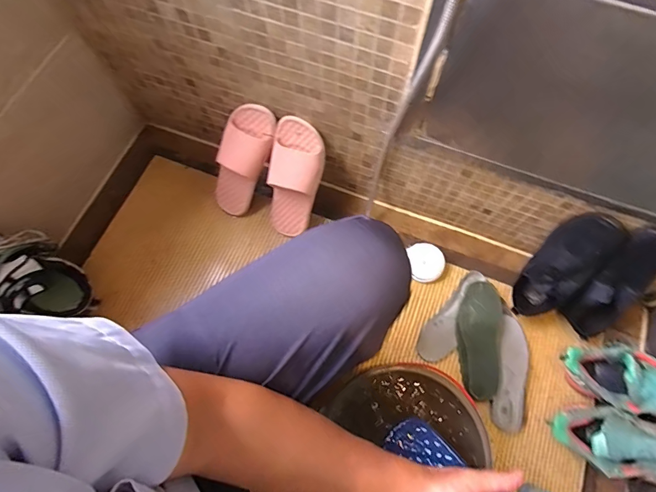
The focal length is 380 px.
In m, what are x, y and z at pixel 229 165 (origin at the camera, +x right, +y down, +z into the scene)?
(-0.211, -0.174, 0.829)

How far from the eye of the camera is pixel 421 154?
0.71m

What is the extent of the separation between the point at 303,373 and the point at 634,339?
2.790 feet

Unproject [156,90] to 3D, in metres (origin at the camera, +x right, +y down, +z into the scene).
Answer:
(-0.390, -0.355, 0.886)

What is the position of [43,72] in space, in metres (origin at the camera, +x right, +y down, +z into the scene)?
(-0.549, -0.337, 0.764)

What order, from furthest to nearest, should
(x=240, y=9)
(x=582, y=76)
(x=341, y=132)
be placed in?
(x=341, y=132)
(x=240, y=9)
(x=582, y=76)

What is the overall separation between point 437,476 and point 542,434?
50.0 centimetres

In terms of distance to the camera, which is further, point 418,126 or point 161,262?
point 161,262

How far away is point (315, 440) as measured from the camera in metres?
0.36

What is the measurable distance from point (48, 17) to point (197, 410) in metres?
0.81

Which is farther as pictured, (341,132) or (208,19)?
(341,132)

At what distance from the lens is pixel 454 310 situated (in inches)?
32.57

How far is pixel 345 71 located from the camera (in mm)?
594

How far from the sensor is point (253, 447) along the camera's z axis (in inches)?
13.26

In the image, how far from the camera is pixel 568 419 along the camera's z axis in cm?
66.7

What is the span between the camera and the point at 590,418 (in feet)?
2.18

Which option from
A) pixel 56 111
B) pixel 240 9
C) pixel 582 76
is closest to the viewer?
pixel 582 76

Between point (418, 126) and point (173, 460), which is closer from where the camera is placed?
point (173, 460)

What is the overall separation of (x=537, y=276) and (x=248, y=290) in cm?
58.2

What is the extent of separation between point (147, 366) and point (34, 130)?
756 millimetres

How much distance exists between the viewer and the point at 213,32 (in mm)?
639

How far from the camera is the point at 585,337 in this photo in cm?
75.9

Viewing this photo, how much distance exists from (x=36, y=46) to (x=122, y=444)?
2.680 ft
